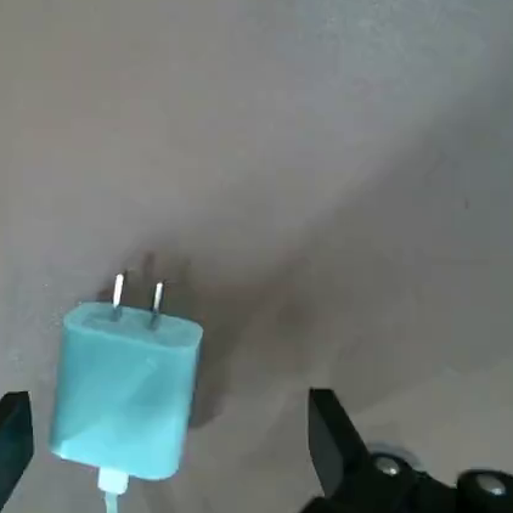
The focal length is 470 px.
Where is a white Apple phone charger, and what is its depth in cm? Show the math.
Pixel: (128, 390)
Endpoints: (56, 387), (190, 409)
Apparent size = √((190 − 56)² + (409 − 387)²) = 136 px
Actual size ≈ 4.2 cm
Distance = focal length × actual size / apparent size = 470 × 4.2 / 136 = 14.5 cm
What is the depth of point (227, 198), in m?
0.152
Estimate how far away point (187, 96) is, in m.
0.150
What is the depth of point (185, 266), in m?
0.157
